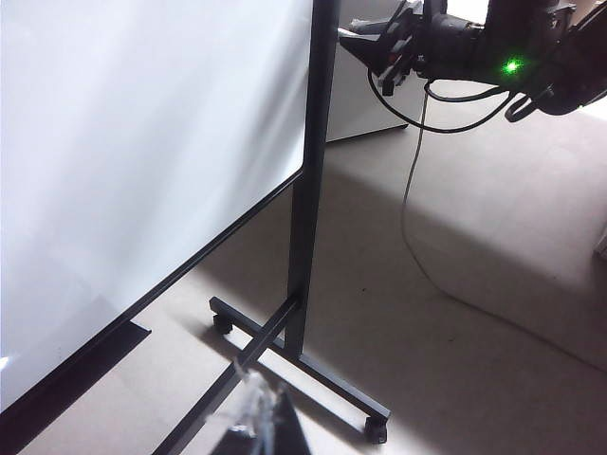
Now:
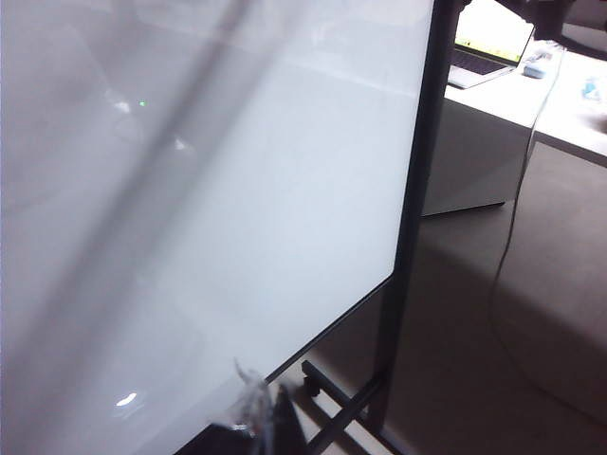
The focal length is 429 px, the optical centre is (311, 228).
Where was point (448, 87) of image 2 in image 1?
out of view
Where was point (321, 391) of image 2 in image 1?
[234, 327]
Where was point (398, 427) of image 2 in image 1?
[318, 351]
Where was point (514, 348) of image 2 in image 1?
[424, 261]
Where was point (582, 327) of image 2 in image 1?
[485, 236]
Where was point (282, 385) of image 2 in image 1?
[189, 327]
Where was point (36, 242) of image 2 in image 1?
out of view
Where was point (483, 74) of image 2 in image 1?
out of view
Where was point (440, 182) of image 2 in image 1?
[345, 102]
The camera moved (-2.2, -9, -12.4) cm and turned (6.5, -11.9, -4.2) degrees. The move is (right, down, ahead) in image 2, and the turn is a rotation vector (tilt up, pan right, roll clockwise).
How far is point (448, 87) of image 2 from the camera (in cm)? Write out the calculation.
In image 1: out of view, so can't triangulate
Depth ≈ 114.9 cm
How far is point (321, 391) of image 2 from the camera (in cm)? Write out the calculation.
In image 1: (234, 327)
Lens distortion: small
With the camera's turn undone = (234, 327) rotated by (-6.5, 11.9, 4.2) degrees = (314, 375)
Shift in y = 375 − 391 = -16 px
Pixels from centre = 375 − 228 = 147 px
Depth = (focal length × move down − pixels from centre × move ahead) / shift = (429 × (-9) − 147 × (-12.4)) / (-16) = (-3861 − (-1822.8)) / (-16) = -2038.2 / (-16) = 127.4 cm
